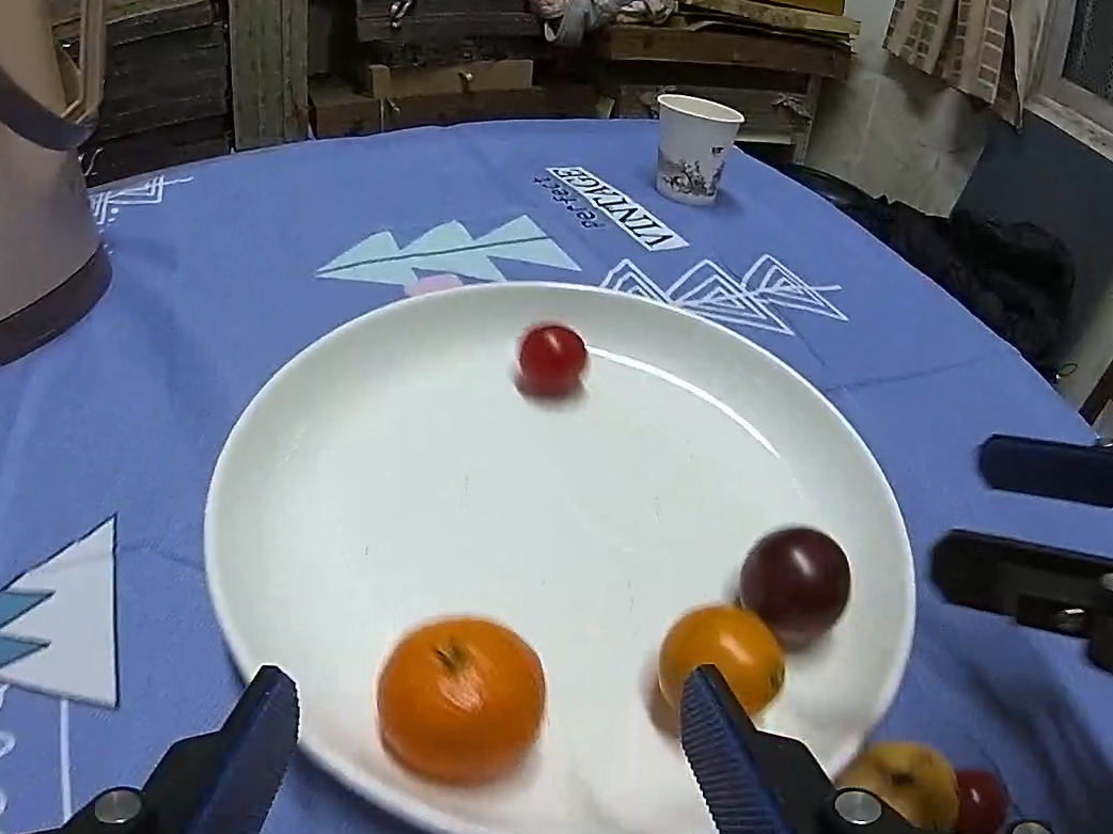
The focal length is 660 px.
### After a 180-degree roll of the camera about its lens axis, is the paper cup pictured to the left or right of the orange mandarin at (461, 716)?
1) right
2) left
2)

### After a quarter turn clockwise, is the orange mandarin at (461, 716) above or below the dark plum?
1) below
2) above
2)

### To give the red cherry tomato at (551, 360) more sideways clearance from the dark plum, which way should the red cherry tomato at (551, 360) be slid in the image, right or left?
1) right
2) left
2)

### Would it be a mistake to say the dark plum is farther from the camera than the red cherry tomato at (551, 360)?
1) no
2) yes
2)

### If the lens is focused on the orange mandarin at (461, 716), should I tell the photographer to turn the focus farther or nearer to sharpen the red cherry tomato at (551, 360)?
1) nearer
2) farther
2)

